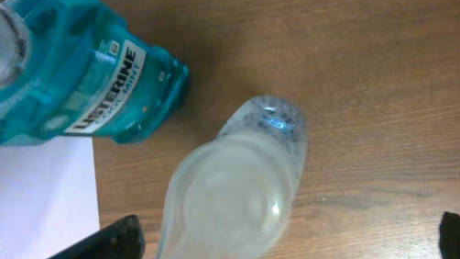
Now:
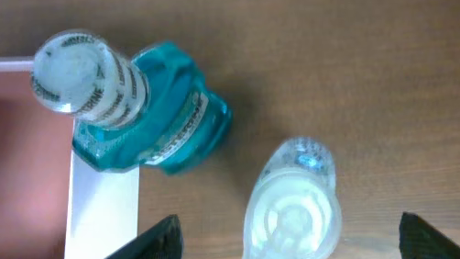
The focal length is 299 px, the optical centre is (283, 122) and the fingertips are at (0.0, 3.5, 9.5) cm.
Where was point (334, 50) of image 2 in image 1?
out of view
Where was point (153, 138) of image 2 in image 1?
[57, 100]
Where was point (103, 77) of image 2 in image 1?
out of view
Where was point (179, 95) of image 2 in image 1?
[85, 44]
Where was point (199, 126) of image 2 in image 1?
[138, 84]
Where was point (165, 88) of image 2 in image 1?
[56, 35]
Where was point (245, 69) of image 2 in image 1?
[200, 16]
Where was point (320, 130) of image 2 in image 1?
[291, 82]
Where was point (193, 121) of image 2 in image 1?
[126, 78]
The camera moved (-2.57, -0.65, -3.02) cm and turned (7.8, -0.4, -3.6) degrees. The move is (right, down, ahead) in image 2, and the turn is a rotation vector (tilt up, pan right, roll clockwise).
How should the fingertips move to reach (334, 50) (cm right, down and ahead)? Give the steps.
Match in image 1: out of view, so can't triangulate
Depth by eye ≈ 29.8 cm
Right of the camera = (x - centre x) * depth / focal length = (334 - 283) * 29.8 / 299 = 5.1 cm
Down from the camera = (y - centre y) * depth / focal length = (50 - 122) * 29.8 / 299 = -7.2 cm
From the fingertips = (right, down, depth) - fingertips = (5.1, -7.2, 29.8) - (0.0, 3.5, 9.5) = (5.1, -10.7, 20.3) cm
Between the fingers? no
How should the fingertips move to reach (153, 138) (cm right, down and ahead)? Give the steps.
Match in image 1: (57, 100)
Lens distortion: small
Without the rotation = (57, 100) rotated by (-7.8, 0.4, 3.6) degrees = (62, 127)
Disparity in x = 62 - 153 = -91 px
Pixels from centre = 62 - 283 = -221 px
Depth = (focal length * move right - pixels from centre * move ahead) / disparity = (299 * (-2.57) - (-221) * (-3.02)) / (-91) = (-768.43 - 667.42) / (-91) = -1435.85 / (-91) = 15.8 cm
Right of the camera = (x - centre x) * depth / focal length = (153 - 283) * 15.8 / 299 = -6.9 cm
Down from the camera = (y - centre y) * depth / focal length = (138 - 122) * 15.8 / 299 = 0.8 cm
From the fingertips = (right, down, depth) - fingertips = (-6.9, 0.8, 15.8) - (0.0, 3.5, 9.5) = (-6.9, -2.7, 6.3) cm
Between the fingers? no
